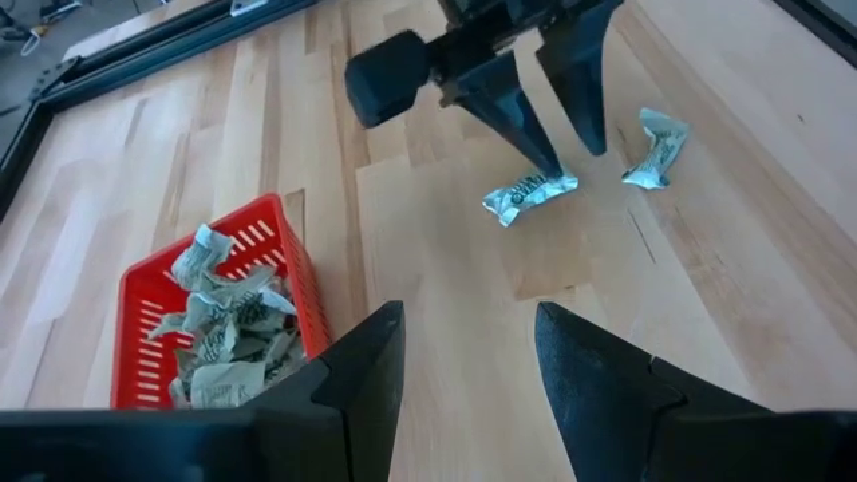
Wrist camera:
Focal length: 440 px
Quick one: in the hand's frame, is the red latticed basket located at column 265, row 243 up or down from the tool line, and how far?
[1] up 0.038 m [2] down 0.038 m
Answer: 2
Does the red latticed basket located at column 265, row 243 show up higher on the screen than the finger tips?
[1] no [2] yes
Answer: 2
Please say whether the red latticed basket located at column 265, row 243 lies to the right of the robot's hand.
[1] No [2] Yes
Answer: 1
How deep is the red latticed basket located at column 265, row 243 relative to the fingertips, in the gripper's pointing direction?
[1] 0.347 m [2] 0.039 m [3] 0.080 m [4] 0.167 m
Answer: 4
